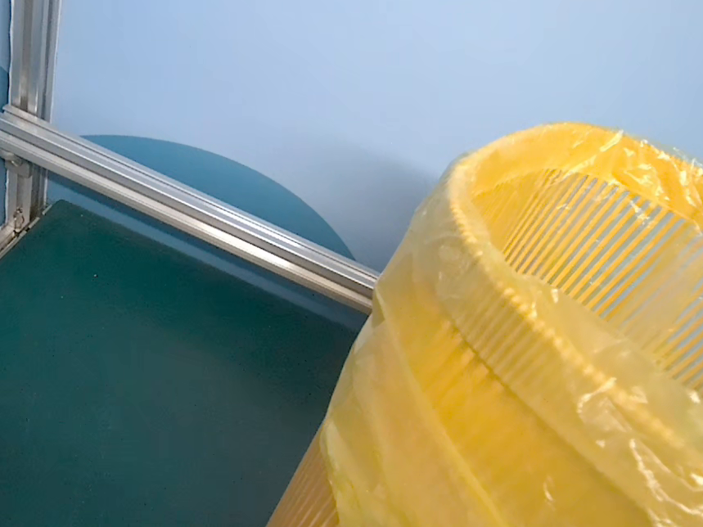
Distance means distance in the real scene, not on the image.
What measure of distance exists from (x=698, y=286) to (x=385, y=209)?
26.6 cm

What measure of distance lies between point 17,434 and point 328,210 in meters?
0.34

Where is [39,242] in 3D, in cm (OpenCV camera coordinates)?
(-30.7, -2.2, 49.4)

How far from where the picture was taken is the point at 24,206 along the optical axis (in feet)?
1.75

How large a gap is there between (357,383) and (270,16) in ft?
1.20

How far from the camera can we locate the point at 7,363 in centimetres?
38.4

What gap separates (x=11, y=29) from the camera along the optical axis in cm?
45.4

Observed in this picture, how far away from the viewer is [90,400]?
0.40 m

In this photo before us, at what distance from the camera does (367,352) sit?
8.27 inches

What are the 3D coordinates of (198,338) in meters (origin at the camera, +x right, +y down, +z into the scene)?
(-0.146, 0.068, 0.509)

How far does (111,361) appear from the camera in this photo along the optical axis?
0.44 m

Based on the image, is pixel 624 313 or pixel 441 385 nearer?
pixel 441 385

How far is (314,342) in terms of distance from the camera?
23.20 inches

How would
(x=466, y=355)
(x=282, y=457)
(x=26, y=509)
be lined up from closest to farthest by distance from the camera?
(x=466, y=355) < (x=26, y=509) < (x=282, y=457)

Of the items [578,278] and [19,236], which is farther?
[19,236]

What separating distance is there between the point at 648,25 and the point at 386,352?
38.1cm

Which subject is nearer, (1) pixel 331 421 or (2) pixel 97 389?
(1) pixel 331 421

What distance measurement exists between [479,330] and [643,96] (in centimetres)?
39.5

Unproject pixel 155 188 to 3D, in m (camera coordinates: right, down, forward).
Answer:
(-0.188, -0.068, 0.512)

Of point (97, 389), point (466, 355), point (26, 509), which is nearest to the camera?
point (466, 355)

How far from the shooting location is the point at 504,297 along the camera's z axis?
6.64 inches

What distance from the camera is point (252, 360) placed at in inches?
20.63

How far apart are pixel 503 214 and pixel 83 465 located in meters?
0.31
